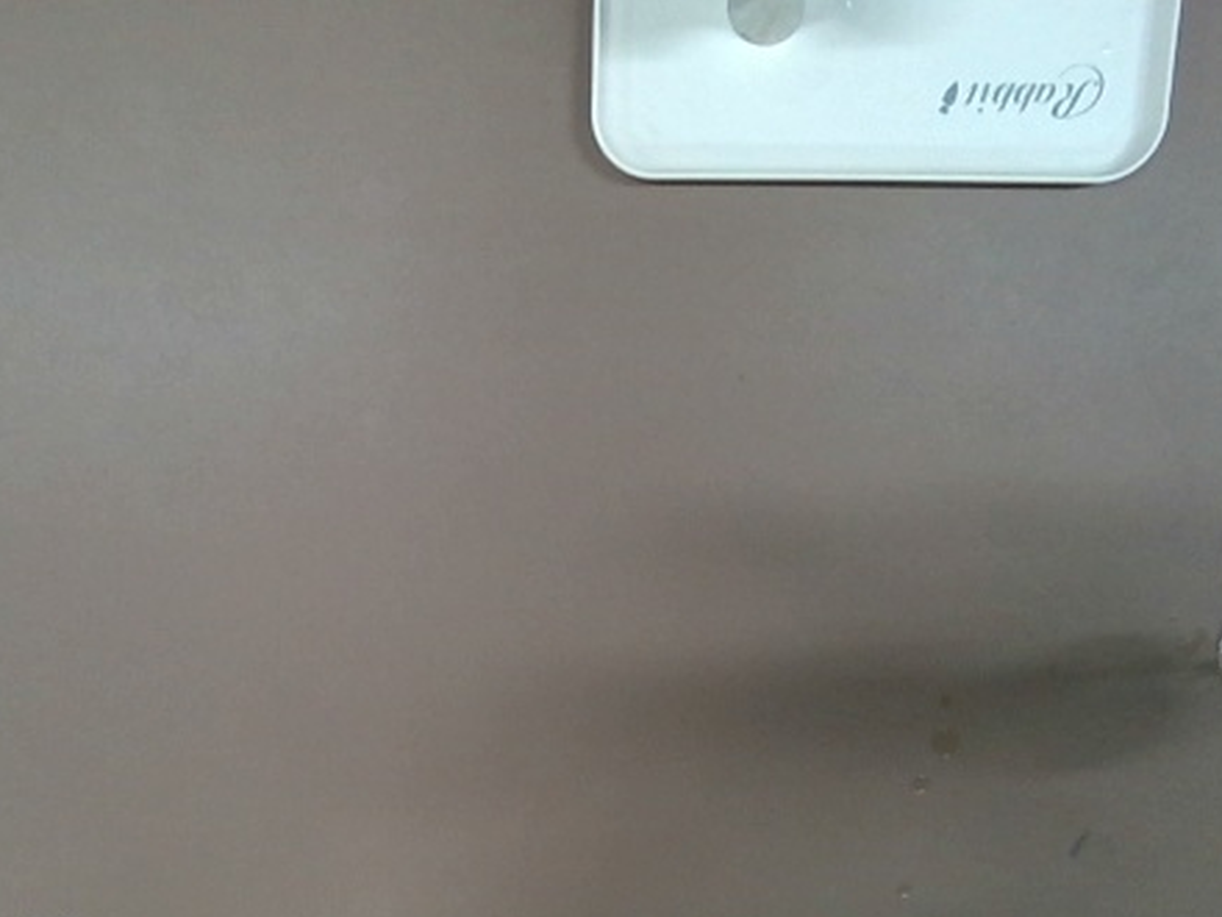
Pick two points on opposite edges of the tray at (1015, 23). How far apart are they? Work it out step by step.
Actual size ≈ 31.3 cm
Edge pixels: (592, 47), (1176, 47)
Size in pixels = 1176 - 592 = 584 px
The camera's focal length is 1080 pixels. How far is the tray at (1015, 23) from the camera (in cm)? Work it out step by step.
Depth = focal length · actual size / size in pixels = 1080 · 31.3 / 584 = 57.9 cm
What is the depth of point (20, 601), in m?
0.634
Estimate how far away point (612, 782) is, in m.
0.651
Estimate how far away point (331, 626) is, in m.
0.636
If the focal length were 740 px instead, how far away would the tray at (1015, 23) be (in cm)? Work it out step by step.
Depth = focal length · actual size / size in pixels = 740 · 31.3 / 584 = 39.7 cm
